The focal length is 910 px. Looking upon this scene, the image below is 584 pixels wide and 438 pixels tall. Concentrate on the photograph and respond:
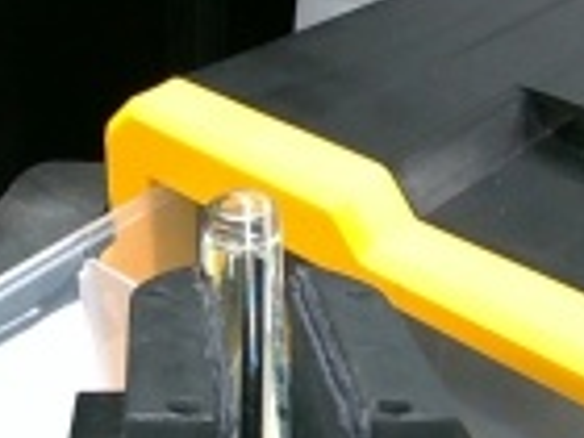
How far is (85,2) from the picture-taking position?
5.049 ft

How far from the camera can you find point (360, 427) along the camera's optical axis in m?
0.08

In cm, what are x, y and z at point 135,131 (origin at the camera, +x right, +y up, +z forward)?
(-3.5, 1.9, 20.0)

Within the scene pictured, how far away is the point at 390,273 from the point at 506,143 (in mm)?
52

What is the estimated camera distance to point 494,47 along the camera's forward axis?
0.23 m

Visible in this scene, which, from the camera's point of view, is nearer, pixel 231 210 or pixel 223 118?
pixel 231 210

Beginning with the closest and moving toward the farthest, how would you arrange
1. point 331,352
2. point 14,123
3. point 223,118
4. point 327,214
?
point 331,352, point 327,214, point 223,118, point 14,123

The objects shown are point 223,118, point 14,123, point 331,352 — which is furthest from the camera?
point 14,123

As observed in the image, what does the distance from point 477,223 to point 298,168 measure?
0.116 ft

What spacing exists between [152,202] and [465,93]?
73 mm

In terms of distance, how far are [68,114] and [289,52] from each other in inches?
57.52

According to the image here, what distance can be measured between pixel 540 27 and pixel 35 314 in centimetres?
14.7

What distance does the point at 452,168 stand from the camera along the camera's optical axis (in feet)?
0.62

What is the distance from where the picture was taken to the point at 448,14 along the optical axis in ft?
0.82

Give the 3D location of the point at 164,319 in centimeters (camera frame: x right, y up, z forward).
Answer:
(-1.3, -1.0, 9.1)

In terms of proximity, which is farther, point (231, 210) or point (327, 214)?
point (327, 214)

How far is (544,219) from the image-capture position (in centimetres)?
18.1

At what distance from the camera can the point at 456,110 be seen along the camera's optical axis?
20.1 cm

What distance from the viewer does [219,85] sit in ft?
0.68

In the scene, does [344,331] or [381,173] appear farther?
[381,173]

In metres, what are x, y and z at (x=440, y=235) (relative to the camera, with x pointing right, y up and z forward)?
(0.027, -0.003, 0.173)

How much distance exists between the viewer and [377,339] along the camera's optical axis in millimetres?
90

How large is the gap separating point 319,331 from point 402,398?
14 millimetres
